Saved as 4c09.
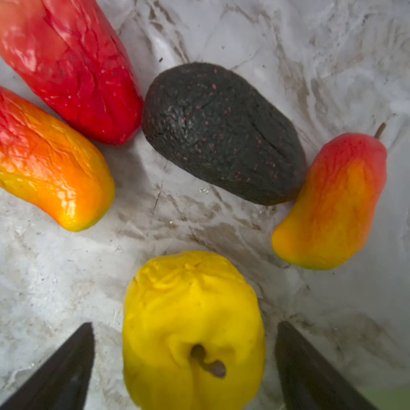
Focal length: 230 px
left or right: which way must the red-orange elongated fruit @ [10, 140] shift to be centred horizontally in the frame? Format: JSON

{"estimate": "right"}

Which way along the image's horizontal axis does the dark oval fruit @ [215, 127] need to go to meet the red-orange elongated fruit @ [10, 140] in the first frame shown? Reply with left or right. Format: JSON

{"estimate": "left"}

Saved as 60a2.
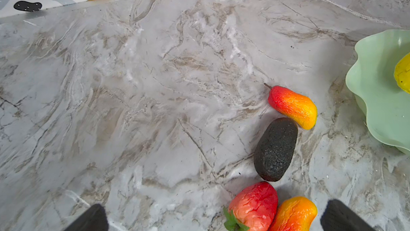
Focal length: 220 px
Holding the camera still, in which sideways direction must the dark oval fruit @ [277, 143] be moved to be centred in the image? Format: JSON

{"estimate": "left"}

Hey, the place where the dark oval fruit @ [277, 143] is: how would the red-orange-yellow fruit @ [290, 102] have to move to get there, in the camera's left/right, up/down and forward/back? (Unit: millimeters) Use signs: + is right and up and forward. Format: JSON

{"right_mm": -32, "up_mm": -48, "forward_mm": -42}

